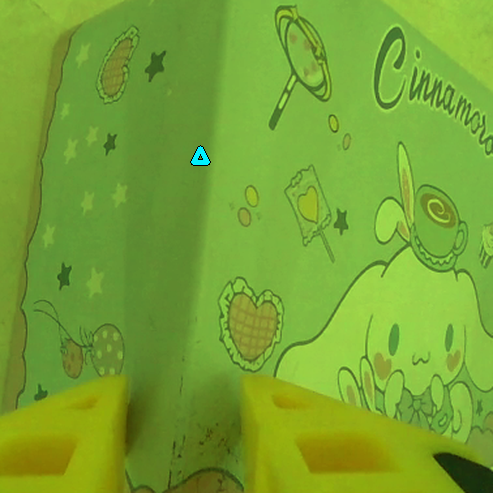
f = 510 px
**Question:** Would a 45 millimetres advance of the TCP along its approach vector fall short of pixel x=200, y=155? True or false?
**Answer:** false

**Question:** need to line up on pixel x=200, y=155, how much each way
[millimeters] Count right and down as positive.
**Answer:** 3, -40

